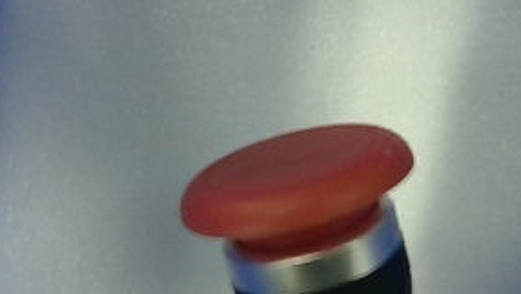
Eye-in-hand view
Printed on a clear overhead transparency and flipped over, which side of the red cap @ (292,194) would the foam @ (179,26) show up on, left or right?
right
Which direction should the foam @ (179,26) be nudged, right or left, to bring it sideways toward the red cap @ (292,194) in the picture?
right
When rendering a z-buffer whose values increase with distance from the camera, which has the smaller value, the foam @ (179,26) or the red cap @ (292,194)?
the red cap
